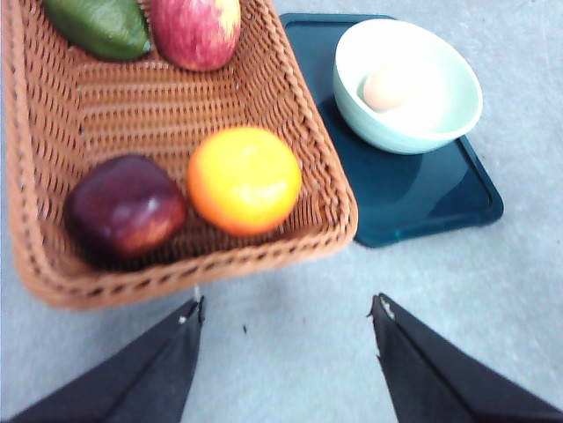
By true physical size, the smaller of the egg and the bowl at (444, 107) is the egg.
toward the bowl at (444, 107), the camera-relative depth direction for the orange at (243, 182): farther
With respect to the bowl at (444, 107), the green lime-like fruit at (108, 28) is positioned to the left in the frame.
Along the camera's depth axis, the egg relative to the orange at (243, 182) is farther.
